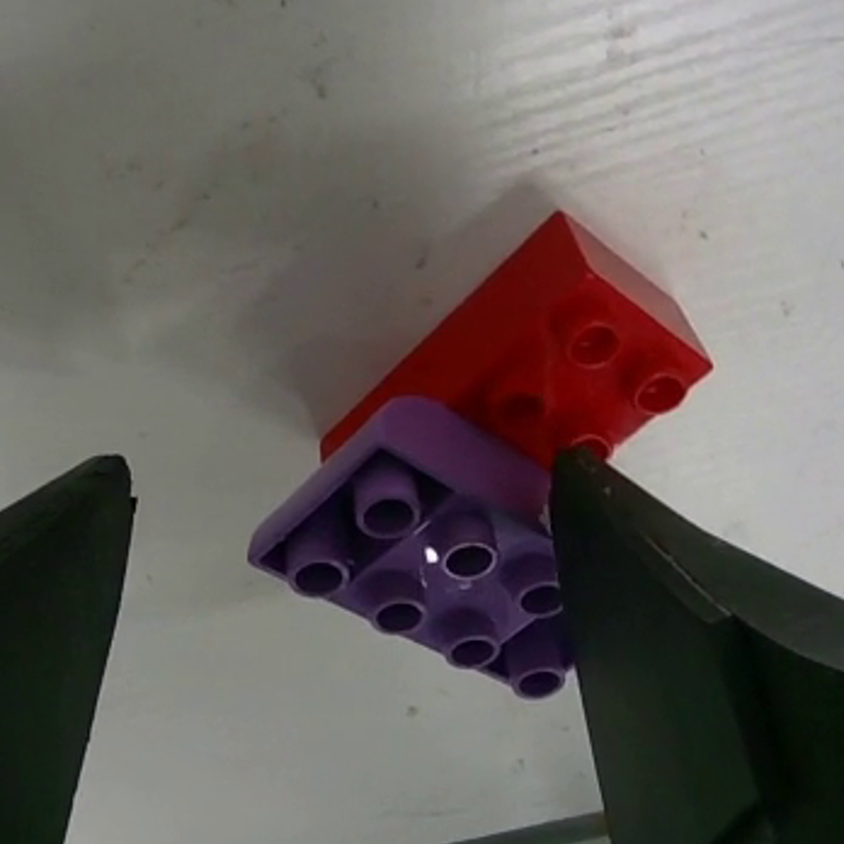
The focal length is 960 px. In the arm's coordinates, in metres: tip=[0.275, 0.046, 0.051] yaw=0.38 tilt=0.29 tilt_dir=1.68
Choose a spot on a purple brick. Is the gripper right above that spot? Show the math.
Purple brick: at (430, 546)
Spot straight below the gripper: (340, 470)
Error right in the picture ≈ 0.013 m
Error up in the picture ≈ -0.010 m
Picture right, in the arm's axes = (cos(yaw), sin(yaw)) = (cos(0.38), sin(0.38)) = (0.929, 0.371)
Picture up, in the arm's axes = (-sin(yaw), cos(yaw)) = (-0.371, 0.929)
Move = error right · picture right + error up · picture up = 0.013 · (0.929, 0.371) + (-0.010) · (-0.371, 0.929) = (0.016, -0.004) m
Goal = tip + move = (0.275, 0.046) + (0.016, -0.004) = (0.291, 0.042) m
Length of the move = √(0.016² + (-0.004)²) = 0.016 m
Lined up (within 0.02 m)? 0.016 < 0.02, so yes
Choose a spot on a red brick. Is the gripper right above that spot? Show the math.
Red brick: at (551, 352)
Spot straight below the gripper: (340, 470)
Error right in the picture ≈ 0.033 m
Error up in the picture ≈ 0.016 m
Picture right, in the arm's axes = (cos(yaw), sin(yaw)) = (cos(0.38), sin(0.38)) = (0.929, 0.371)
Picture up, in the arm's axes = (-sin(yaw), cos(yaw)) = (-0.371, 0.929)
Move = error right · picture right + error up · picture up = 0.033 · (0.929, 0.371) + 0.016 · (-0.371, 0.929) = (0.025, 0.027) m
Goal = tip + move = (0.275, 0.046) + (0.025, 0.027) = (0.300, 0.073) m
Length of the move = √(0.025² + 0.027²) = 0.037 m
Lined up (within 0.02 m)? 0.037 ≥ 0.02, so no
